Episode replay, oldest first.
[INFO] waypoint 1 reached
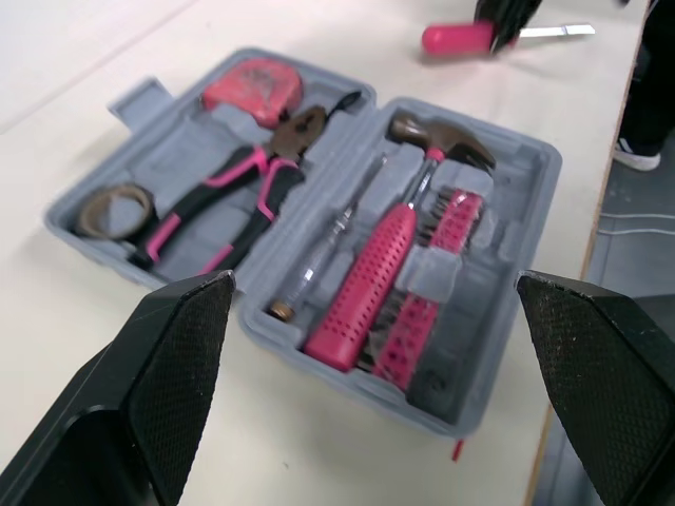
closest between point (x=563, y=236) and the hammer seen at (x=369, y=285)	the hammer seen at (x=369, y=285)
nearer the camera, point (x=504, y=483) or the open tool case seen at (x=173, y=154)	point (x=504, y=483)
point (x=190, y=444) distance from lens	8 centimetres
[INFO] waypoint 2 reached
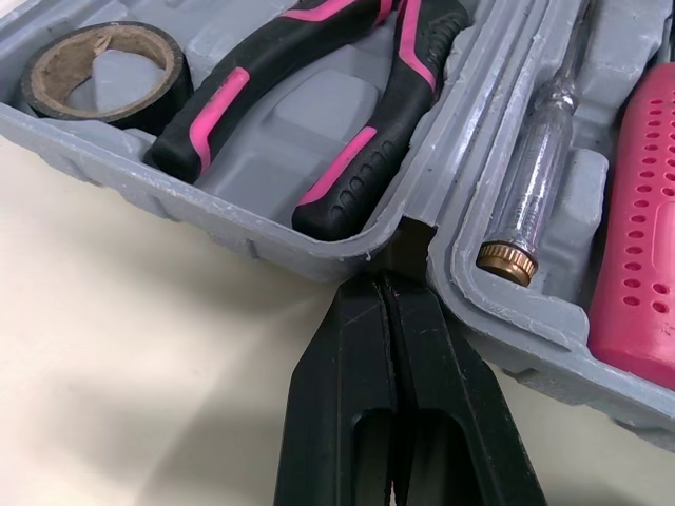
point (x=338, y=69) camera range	13 centimetres
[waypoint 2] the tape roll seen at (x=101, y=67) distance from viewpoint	11 centimetres
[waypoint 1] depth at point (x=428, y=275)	22 centimetres
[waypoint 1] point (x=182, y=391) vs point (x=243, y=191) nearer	point (x=182, y=391)
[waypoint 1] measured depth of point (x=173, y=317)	7 centimetres
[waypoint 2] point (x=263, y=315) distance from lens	10 centimetres
